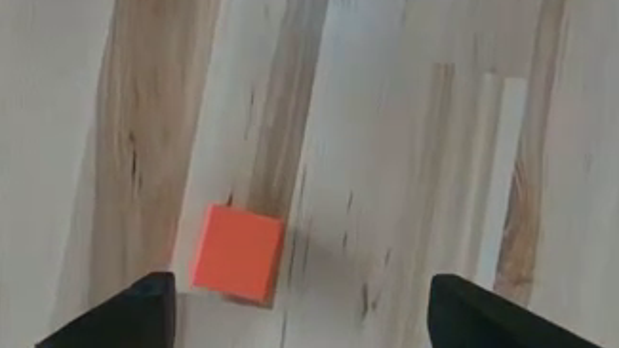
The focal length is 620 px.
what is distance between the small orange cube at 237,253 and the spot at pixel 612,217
15.9 cm.
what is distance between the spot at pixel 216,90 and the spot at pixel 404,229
9.7 cm.
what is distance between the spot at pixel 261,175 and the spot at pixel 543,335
18.0 cm.
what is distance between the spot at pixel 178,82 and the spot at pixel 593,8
17.8 cm.
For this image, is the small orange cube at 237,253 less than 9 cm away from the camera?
No.
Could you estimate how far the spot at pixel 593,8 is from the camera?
27.3 cm.
